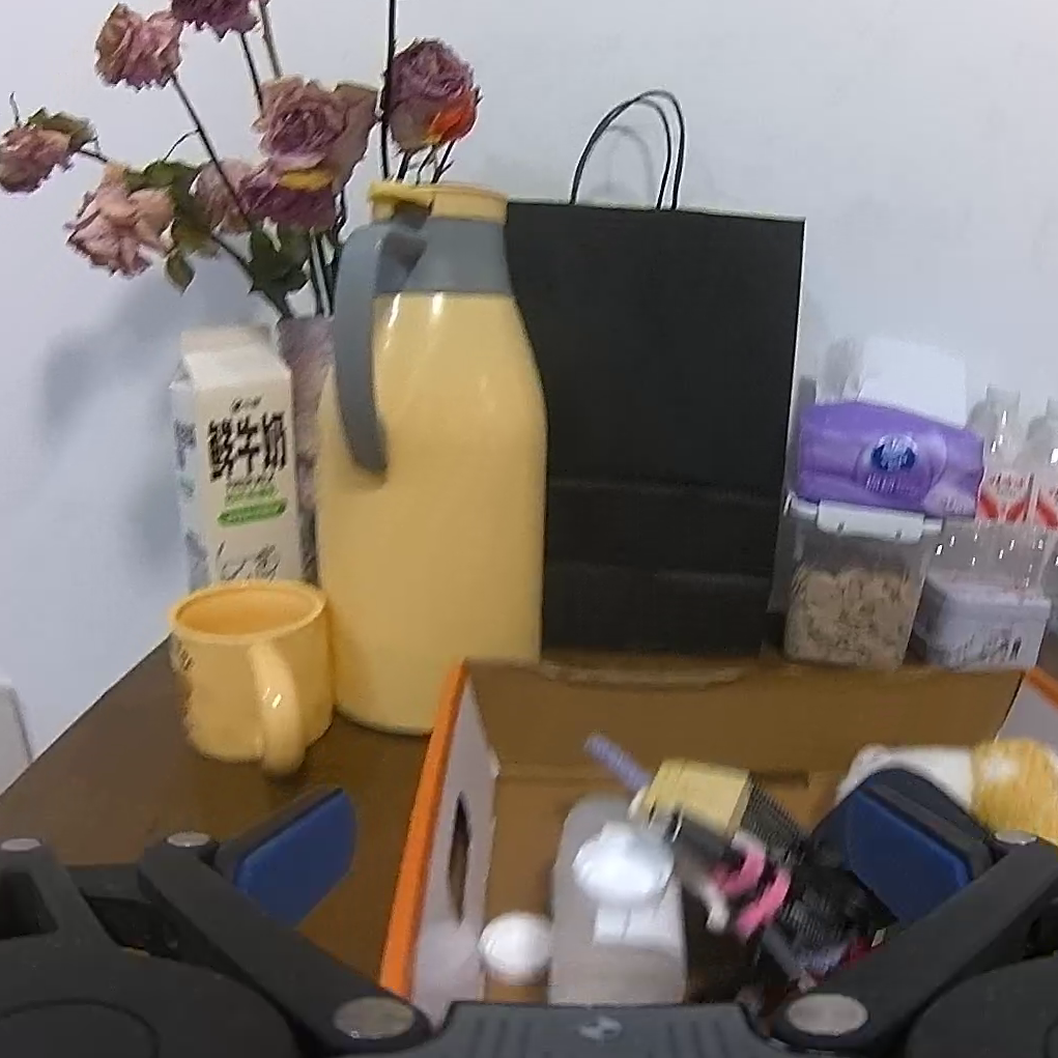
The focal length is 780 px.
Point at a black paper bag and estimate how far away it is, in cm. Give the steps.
Location: (660, 428)
Edge pixels: (646, 654), (654, 208)
Size in pixels = √((654 - 646)² + (654 - 208)²) = 446 px
Actual size ≈ 32.5 cm
Distance from the camera = focal length · actual size / size in pixels = 780 · 32.5 / 446 = 56.8 cm
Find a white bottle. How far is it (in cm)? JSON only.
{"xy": [619, 905], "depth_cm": 22.1}
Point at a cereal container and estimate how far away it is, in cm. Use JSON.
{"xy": [852, 583], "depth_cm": 54.6}
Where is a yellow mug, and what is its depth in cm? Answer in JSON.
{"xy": [250, 666], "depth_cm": 37.0}
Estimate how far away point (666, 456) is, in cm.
54.0
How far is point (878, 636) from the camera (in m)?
0.556
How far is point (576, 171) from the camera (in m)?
0.558
